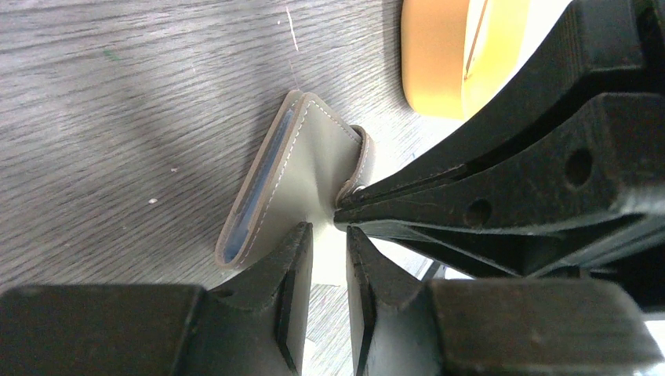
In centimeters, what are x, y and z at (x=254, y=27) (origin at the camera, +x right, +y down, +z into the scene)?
(-2.8, -5.9, 12.2)

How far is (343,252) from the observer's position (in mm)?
184

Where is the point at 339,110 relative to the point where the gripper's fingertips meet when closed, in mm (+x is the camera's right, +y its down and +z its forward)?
(6, -60, 27)

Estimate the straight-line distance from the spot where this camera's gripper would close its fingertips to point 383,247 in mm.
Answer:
129

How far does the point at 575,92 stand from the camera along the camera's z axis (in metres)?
0.07

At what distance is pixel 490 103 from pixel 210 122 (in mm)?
91

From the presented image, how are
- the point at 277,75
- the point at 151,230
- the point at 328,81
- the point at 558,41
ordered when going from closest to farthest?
1. the point at 558,41
2. the point at 151,230
3. the point at 277,75
4. the point at 328,81

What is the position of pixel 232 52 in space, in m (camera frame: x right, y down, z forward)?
(-0.035, -0.048, 0.117)

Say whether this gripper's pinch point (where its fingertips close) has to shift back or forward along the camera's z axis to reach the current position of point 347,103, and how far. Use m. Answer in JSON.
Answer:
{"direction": "forward", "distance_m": 0.032}

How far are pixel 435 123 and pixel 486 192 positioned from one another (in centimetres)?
22.2

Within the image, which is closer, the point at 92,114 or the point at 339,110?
the point at 92,114

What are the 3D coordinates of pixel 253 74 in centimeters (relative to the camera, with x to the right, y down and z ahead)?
(-2.9, -4.3, 12.7)

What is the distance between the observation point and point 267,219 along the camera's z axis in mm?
128

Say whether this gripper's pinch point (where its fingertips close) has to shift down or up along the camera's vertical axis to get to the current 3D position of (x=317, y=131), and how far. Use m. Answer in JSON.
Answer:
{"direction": "up", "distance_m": 0.042}

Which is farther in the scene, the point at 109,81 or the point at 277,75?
the point at 277,75

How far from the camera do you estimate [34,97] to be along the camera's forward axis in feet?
0.25

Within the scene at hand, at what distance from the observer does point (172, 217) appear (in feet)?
0.37

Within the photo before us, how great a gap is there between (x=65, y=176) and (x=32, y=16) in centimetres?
3.7

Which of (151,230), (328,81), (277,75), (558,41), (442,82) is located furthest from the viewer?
(442,82)

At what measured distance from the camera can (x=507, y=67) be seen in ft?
0.98

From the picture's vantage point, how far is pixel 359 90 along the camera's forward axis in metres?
0.19

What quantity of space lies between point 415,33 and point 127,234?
178mm

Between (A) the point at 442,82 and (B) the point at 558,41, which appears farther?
(A) the point at 442,82

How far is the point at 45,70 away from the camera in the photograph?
0.08m

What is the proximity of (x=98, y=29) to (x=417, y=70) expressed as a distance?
16.7cm

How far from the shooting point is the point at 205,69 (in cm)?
11.0

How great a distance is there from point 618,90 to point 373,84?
0.459 feet
